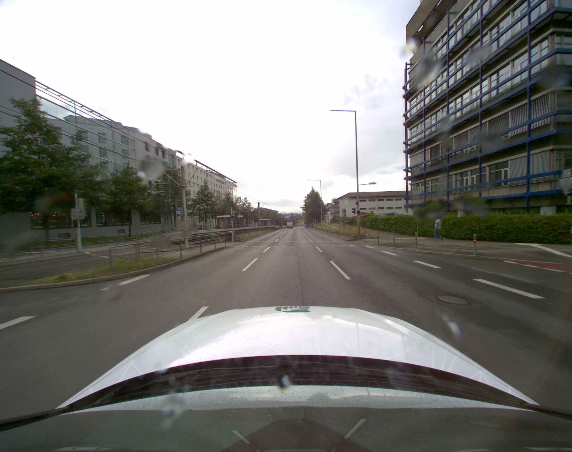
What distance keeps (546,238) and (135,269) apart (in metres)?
20.3

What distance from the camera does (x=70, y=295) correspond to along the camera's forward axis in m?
5.07

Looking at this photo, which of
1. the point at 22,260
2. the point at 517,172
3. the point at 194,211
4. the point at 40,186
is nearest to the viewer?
the point at 22,260

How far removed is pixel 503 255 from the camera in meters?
9.17

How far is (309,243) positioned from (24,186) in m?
34.4

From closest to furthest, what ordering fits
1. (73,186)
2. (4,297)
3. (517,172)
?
(4,297) → (517,172) → (73,186)

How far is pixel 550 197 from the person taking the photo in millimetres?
14684

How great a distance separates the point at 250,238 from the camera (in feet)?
76.3

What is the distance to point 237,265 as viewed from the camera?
26.4 ft

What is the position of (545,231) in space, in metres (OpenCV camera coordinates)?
(14.40, 0.36, 12.06)

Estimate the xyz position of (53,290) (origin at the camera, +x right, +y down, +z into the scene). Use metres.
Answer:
(-6.09, 1.67, 5.50)

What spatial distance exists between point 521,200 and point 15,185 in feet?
155

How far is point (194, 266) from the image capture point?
8.11 m

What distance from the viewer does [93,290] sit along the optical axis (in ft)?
17.5

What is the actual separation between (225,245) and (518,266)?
15.4m

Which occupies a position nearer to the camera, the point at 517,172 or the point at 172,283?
the point at 172,283

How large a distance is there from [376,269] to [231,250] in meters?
8.73

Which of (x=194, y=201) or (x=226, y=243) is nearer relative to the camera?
(x=226, y=243)

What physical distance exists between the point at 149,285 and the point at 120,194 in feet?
124

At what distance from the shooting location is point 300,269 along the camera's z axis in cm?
720

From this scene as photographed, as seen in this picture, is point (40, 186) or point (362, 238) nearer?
point (362, 238)

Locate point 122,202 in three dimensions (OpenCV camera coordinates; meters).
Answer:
(-26.73, -3.51, 34.23)

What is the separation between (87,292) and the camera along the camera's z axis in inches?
205
